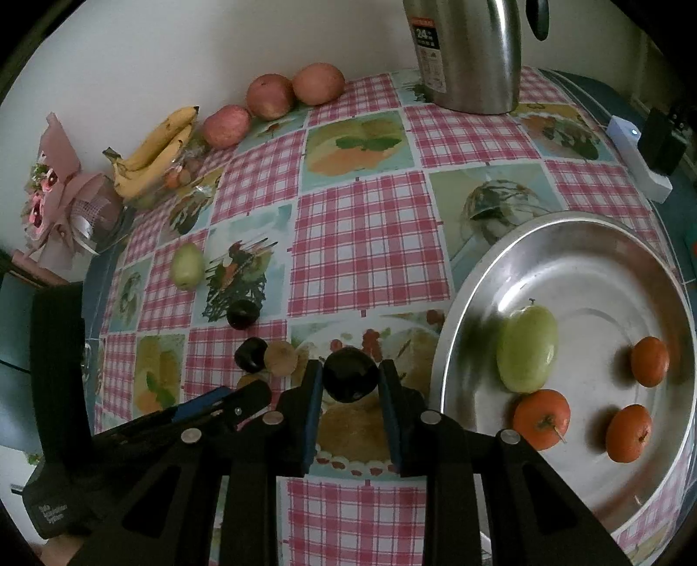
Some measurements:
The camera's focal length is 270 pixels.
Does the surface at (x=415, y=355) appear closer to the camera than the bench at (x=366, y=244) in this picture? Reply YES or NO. YES.
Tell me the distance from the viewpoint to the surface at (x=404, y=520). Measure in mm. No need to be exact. 130 millimetres.
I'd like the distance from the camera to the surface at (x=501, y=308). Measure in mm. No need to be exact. 153 millimetres.
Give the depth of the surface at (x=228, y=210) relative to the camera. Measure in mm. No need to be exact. 283 millimetres.
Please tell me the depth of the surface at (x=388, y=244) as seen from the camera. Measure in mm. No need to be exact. 201 millimetres.
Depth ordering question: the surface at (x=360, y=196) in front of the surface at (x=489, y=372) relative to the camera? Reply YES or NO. NO.
